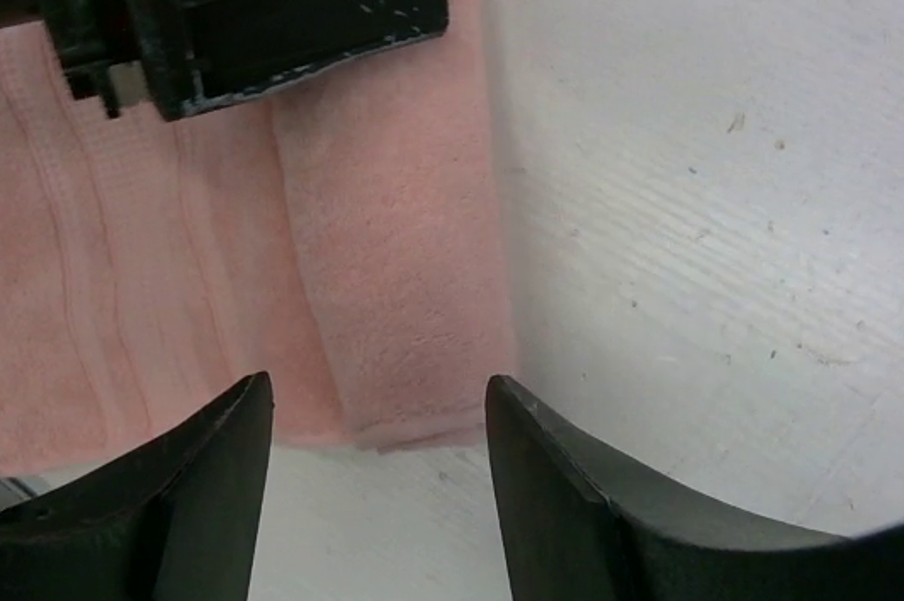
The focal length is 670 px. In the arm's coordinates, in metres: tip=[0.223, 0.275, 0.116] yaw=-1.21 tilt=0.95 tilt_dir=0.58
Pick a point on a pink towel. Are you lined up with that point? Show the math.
Pink towel: pixel (135, 262)
Spot straight below the gripper: (427, 379)
Offset right in the picture ≈ -0.128 m
Offset up in the picture ≈ 0.042 m
Picture right, in the arm's axes = (cos(yaw), sin(yaw)) = (cos(-1.21), sin(-1.21)) = (0.353, -0.936)
Picture up, in the arm's axes = (-sin(yaw), cos(yaw)) = (0.936, 0.353)
Move = offset right · picture right + offset up · picture up = -0.128 · (0.353, -0.936) + 0.042 · (0.936, 0.353) = (-0.006, 0.135) m
Target = tip + move = (0.223, 0.275) + (-0.006, 0.135) = (0.217, 0.410) m
Distance to move = √((-0.006)² + 0.135²) = 0.135 m
Lined up (within 0.02 m)? 0.135 ≥ 0.02, so no
